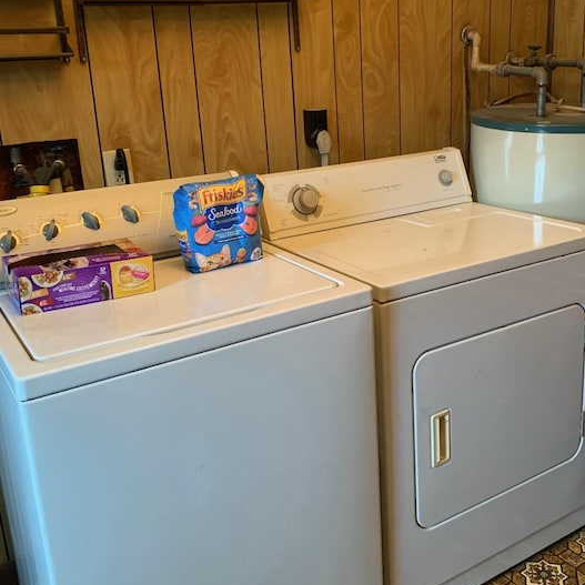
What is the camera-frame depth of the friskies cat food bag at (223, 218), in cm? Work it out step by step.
Opposite edges: (217, 179), (217, 269)
Real size across the view ≈ 20.0 cm
Size in the image = 269 − 179 = 90 px
Focal length ≈ 730 px
Depth = focal length × real size / size in the image = 730 × 20.0 / 90 = 162.2 cm
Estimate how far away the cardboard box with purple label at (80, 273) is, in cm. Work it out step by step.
Opposite edges: (8, 287), (154, 265)
Real size across the view ≈ 29.0 cm
Size in the image = √((154 − 8)² + (287 − 265)²) = 148 px
Depth = focal length × real size / size in the image = 730 × 29.0 / 148 = 143.0 cm
